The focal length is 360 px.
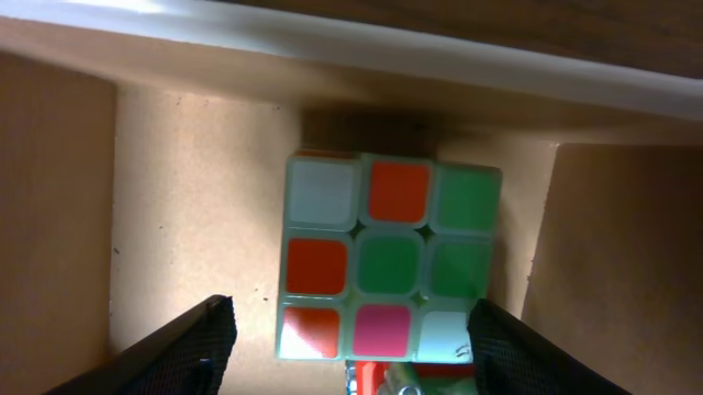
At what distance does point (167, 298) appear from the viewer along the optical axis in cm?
14.9

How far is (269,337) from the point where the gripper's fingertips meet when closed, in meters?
0.074

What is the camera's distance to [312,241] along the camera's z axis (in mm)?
91

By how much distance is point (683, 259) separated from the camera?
95 millimetres

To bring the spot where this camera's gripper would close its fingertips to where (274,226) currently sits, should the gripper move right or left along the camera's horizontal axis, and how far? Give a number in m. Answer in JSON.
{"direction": "left", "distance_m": 0.030}

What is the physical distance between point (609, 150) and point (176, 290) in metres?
0.174

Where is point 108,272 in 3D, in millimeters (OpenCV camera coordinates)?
(-98, 31, 144)

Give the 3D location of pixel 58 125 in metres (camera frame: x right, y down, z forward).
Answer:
(-0.087, -0.021, 0.106)

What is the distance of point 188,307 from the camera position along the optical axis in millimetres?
150

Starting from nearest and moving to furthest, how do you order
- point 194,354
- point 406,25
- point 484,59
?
point 484,59 < point 194,354 < point 406,25

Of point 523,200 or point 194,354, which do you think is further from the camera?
point 523,200

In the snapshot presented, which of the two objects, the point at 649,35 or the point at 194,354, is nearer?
the point at 194,354

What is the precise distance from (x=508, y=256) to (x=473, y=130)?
57 millimetres

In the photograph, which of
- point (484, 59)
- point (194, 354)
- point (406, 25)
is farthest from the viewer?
point (406, 25)

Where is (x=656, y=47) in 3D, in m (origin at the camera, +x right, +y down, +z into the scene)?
(0.129, -0.062, 0.148)

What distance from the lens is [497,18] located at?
0.142 metres

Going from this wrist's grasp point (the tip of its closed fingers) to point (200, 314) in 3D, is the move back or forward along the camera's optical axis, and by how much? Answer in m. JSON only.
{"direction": "back", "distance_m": 0.017}

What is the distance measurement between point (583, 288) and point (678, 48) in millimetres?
111

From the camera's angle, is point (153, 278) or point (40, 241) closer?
point (40, 241)

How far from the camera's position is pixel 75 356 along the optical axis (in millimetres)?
129

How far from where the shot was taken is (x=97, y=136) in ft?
0.415

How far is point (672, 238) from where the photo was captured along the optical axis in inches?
3.86

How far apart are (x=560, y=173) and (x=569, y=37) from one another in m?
0.056

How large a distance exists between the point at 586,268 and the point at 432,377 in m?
0.070

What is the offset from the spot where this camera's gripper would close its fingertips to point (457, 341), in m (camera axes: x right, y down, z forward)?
(0.030, 0.005, 0.003)

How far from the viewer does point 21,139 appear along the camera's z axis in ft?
0.307

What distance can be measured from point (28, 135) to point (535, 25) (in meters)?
0.178
